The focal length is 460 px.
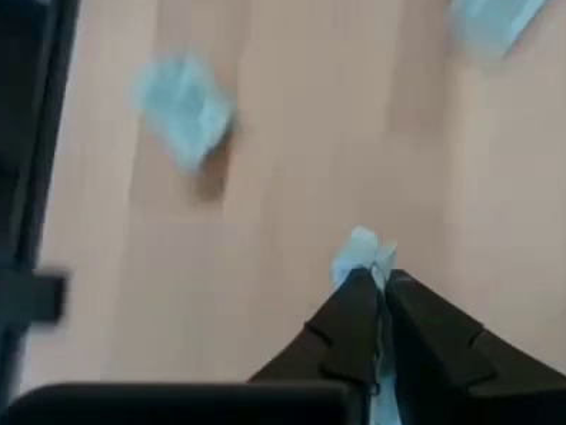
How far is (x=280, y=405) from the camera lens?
35 millimetres

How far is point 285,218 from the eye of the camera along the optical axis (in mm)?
188

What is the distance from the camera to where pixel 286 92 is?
0.20 metres

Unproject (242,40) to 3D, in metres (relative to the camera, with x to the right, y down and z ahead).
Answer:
(-0.017, -0.075, 0.204)

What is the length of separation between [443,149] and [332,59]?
0.196ft

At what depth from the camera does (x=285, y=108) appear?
194 millimetres

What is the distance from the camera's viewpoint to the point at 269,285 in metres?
0.19

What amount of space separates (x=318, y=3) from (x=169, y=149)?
3.53 inches

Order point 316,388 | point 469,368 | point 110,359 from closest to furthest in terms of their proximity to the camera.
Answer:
1. point 316,388
2. point 469,368
3. point 110,359

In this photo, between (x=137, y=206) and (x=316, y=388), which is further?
(x=137, y=206)

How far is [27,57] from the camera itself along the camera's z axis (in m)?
0.24

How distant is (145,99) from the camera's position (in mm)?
211

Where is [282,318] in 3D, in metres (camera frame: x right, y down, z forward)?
(0.000, 0.042, 0.184)

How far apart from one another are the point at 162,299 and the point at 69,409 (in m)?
0.17

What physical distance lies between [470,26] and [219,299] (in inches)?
5.77

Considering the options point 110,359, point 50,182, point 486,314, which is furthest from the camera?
point 50,182

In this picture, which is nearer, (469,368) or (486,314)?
(469,368)

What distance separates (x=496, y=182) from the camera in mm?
165

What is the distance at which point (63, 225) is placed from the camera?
22.0 cm

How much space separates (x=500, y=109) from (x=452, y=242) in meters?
0.05

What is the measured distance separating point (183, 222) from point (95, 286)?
0.05 meters

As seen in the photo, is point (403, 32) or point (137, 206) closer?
point (403, 32)

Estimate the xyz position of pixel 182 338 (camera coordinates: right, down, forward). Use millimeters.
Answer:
(-41, 52, 196)
